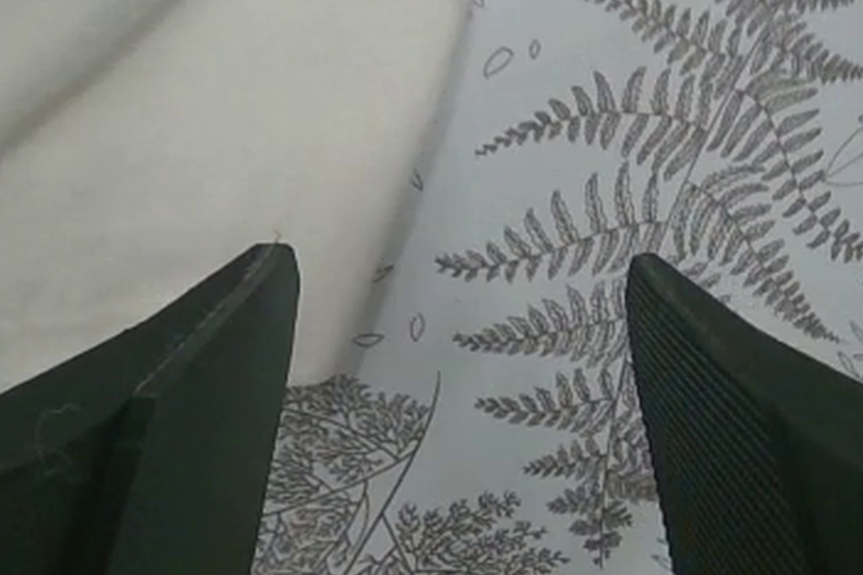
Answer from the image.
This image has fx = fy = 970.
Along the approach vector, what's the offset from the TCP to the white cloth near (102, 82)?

7.5 centimetres

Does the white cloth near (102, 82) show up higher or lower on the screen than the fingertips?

higher

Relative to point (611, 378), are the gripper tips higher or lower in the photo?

higher

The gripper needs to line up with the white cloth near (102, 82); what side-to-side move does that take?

left by 8.4 centimetres

